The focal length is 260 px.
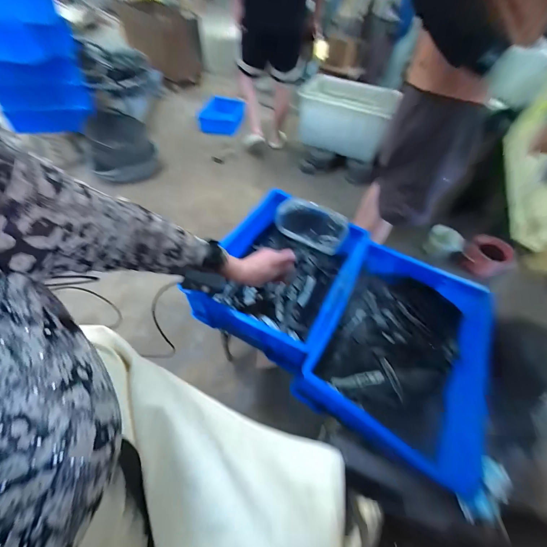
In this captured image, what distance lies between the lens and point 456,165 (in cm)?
82.5

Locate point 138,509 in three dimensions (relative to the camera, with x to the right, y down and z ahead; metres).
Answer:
(-0.146, 0.253, 0.276)

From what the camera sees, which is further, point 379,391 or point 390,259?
point 390,259

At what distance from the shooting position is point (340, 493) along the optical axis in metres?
0.342

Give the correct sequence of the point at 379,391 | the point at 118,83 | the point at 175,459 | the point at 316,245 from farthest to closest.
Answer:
the point at 118,83 → the point at 316,245 → the point at 379,391 → the point at 175,459

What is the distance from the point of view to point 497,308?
0.544m

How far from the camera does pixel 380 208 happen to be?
1.115 meters

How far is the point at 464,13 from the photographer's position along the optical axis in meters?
0.702

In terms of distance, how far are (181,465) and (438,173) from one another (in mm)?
1036

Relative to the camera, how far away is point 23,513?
0.140 m

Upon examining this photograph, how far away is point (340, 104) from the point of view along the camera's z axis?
1900 mm

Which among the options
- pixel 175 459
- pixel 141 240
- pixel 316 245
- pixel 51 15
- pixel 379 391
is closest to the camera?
pixel 175 459

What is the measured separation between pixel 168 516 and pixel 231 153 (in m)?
2.485

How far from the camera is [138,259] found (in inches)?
14.29

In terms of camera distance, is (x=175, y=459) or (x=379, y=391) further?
(x=379, y=391)

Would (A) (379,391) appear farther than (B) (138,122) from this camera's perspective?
No

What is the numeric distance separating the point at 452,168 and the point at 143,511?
3.590 ft

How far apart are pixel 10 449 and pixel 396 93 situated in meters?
2.233

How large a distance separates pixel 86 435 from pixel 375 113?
7.415ft

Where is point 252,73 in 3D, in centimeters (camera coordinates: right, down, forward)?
(-16.4, -153.3, 196.7)

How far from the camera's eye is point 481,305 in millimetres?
565

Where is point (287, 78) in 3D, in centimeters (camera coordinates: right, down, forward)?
(10.9, -157.3, 207.9)

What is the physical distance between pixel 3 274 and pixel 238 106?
284.0cm
